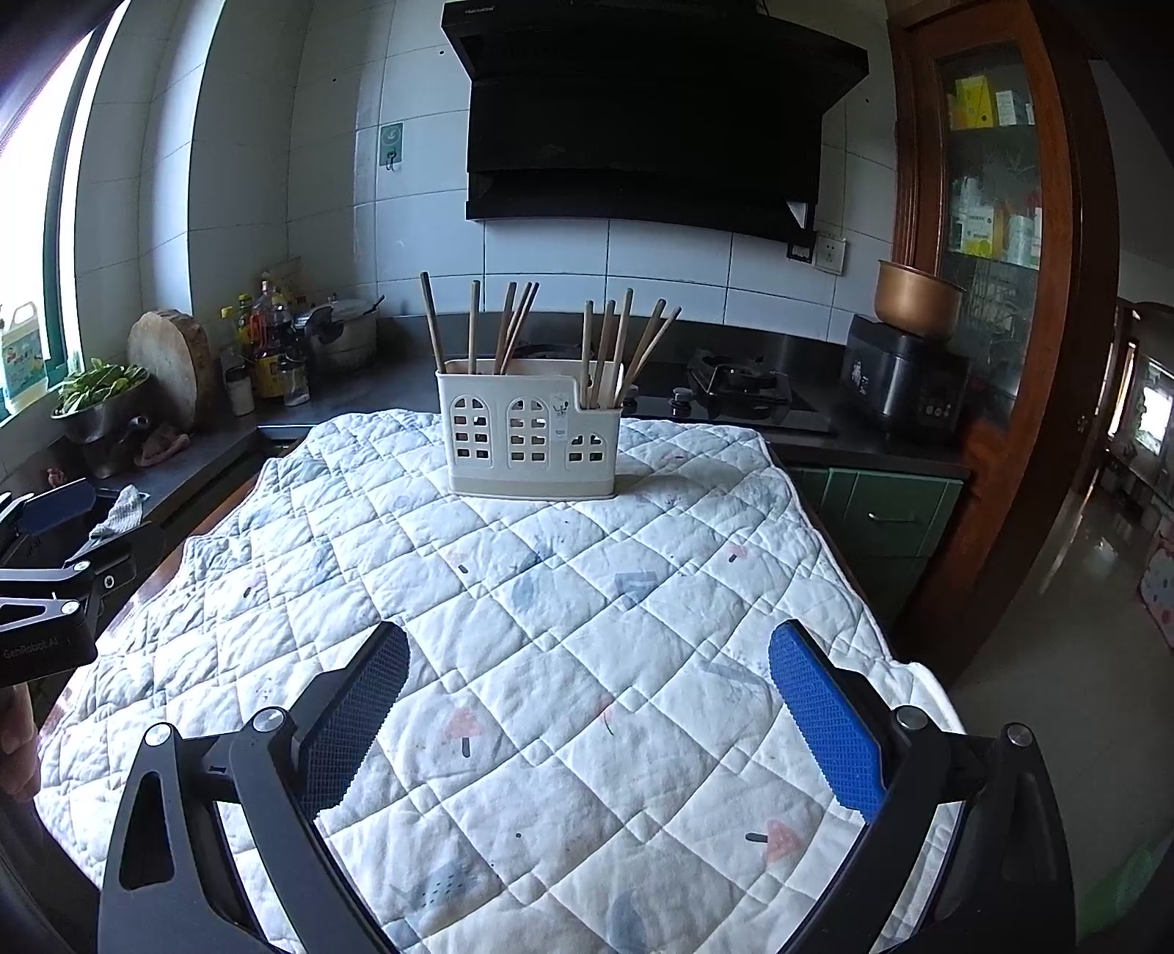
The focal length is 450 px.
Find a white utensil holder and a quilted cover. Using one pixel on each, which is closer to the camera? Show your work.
White utensil holder: pixel (519, 432), depth ≈ 47.4 cm
Quilted cover: pixel (588, 766), depth ≈ 24.7 cm
Comparison: 24.7 < 47.4
Closer to the camera: quilted cover
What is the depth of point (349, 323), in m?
0.99
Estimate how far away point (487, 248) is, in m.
1.08
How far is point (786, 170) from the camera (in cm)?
84.4
